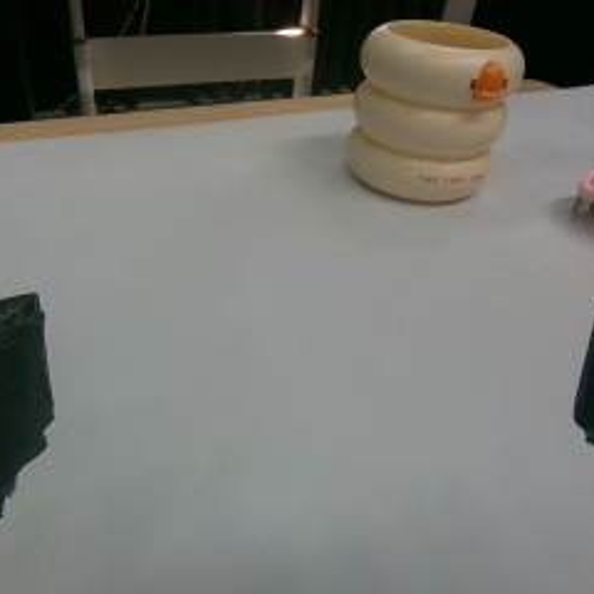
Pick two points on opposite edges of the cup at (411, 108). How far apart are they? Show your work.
Physical size ≈ 9.7 cm
Endpoints: (354, 100), (503, 121)
Size in pixels = √((503 − 354)² + (121 − 100)²) = 150 px
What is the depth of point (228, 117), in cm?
53.2
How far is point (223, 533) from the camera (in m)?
0.175
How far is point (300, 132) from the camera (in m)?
0.460
